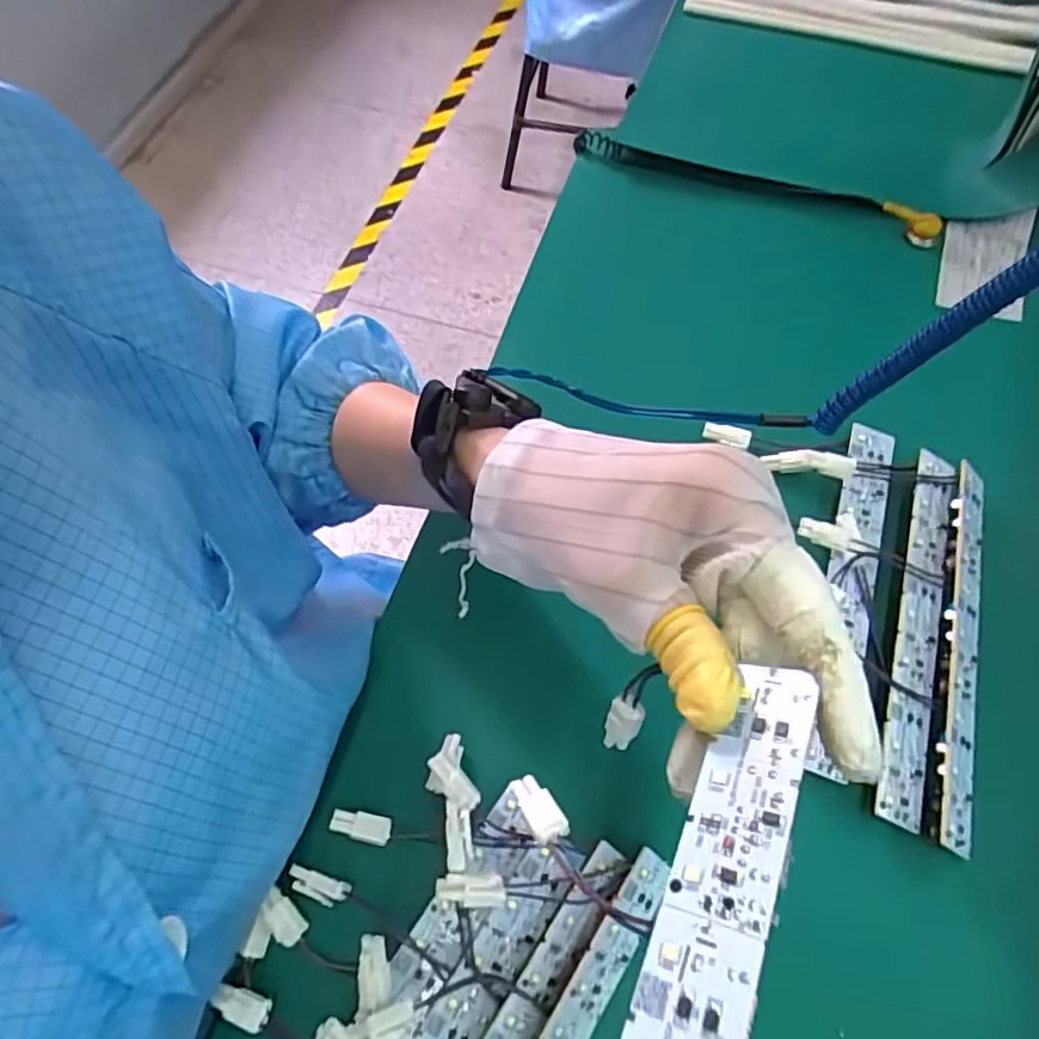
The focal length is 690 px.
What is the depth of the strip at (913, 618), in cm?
34.1
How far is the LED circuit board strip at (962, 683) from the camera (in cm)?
33.2
